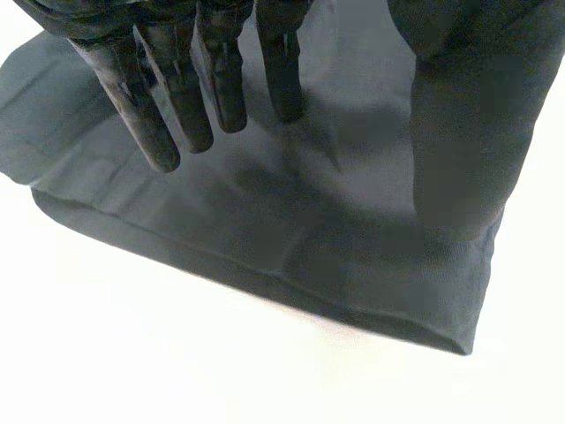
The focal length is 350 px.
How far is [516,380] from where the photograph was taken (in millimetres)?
194

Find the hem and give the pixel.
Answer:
(281, 290)
